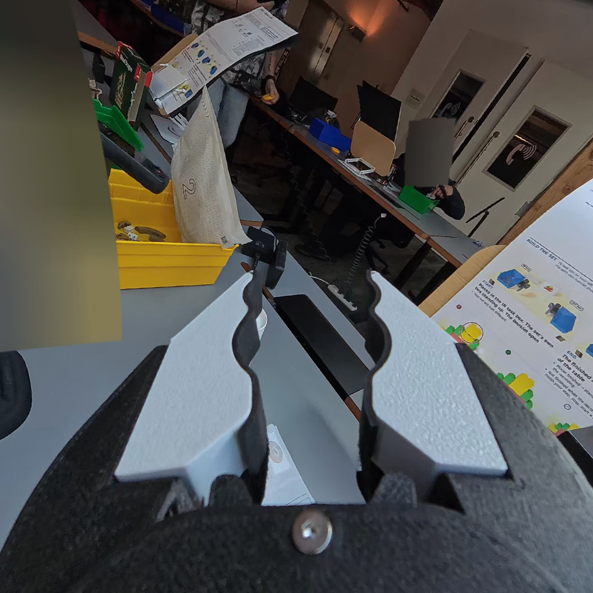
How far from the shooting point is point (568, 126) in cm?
348.1

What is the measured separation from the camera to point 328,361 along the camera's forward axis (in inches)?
24.52

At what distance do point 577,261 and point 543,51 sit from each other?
4.809 metres

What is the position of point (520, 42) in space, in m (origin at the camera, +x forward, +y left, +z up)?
(3.723, -2.598, 2.936)

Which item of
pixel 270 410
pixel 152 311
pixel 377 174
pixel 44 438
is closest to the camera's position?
pixel 44 438

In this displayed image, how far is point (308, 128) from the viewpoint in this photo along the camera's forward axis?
2595 mm

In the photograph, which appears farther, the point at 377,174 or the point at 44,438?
the point at 377,174

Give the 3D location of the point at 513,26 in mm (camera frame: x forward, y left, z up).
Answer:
(3747, -2534, 3140)

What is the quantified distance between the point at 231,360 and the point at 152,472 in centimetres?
3.1

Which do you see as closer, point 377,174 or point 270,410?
point 270,410

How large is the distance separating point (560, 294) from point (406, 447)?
0.462 metres

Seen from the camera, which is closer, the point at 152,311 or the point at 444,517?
the point at 444,517

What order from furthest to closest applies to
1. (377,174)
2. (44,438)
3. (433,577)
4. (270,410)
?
(377,174), (270,410), (44,438), (433,577)

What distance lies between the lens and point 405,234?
1.892 meters

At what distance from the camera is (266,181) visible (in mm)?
3451

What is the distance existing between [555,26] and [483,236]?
2302 mm

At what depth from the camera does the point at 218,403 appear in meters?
0.076

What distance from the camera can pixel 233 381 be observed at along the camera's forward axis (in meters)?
0.082

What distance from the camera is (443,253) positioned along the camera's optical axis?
164.0 cm

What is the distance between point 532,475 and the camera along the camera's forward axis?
0.190ft

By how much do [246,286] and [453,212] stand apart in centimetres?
255.2

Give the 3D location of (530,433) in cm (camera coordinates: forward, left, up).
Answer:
(6.5, -4.9, -2.9)

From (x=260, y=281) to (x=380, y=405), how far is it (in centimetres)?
7.2
